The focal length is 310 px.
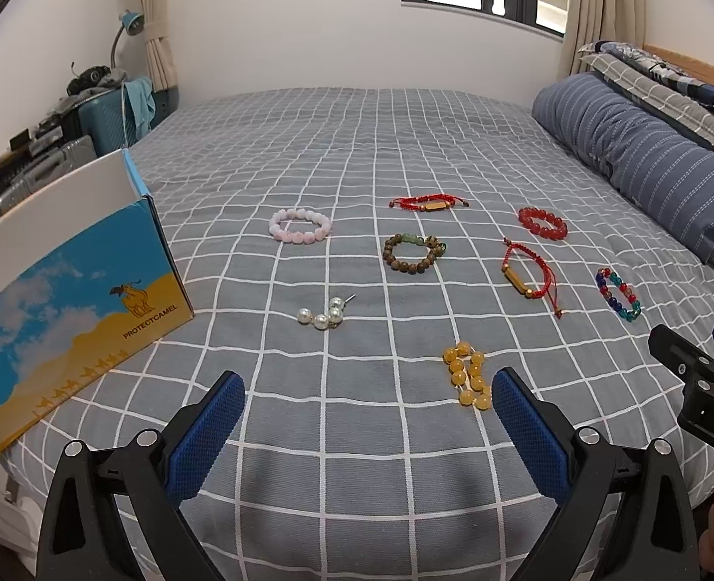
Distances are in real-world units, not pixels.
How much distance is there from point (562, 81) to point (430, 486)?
1.209 metres

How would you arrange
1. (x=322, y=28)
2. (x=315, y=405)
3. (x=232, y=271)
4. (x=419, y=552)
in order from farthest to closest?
1. (x=322, y=28)
2. (x=232, y=271)
3. (x=315, y=405)
4. (x=419, y=552)

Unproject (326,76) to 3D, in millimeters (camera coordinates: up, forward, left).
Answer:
(848, 998, 127)

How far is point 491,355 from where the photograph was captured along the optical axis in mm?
210

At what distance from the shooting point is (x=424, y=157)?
1.856 ft

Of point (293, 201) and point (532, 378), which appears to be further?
point (293, 201)

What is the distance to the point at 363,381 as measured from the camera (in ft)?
0.651

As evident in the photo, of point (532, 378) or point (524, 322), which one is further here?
point (524, 322)

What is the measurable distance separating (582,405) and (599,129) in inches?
32.03

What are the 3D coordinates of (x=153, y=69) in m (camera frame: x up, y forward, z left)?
(0.891, 0.784, 0.834)

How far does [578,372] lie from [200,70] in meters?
1.531

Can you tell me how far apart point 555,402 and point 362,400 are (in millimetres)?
137

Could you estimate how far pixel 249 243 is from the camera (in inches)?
12.22

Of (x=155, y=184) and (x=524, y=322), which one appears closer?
(x=524, y=322)

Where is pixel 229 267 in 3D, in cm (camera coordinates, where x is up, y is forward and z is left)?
(2.3, 28.1, 12.5)

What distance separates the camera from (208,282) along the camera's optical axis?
267mm

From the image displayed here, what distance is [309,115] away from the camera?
835 mm

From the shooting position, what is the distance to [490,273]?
276 millimetres

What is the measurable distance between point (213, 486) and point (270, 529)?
42 mm

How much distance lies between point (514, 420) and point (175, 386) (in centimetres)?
21.0

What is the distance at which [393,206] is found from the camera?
37.8 centimetres

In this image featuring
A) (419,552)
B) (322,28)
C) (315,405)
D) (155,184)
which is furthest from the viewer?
(322,28)

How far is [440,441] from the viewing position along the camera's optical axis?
0.163 m
